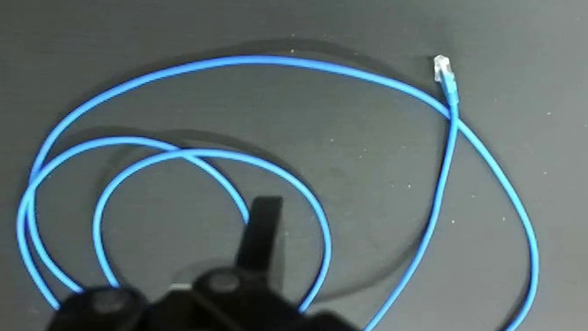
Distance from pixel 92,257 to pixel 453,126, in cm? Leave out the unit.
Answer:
35.2
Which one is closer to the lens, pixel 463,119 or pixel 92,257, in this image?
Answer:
pixel 463,119
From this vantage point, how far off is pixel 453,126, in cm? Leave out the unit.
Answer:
52.8
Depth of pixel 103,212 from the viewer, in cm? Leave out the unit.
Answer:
59.6
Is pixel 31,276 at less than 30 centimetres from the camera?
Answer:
no
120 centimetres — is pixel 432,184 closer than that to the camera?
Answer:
yes
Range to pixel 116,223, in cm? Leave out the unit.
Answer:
60.1
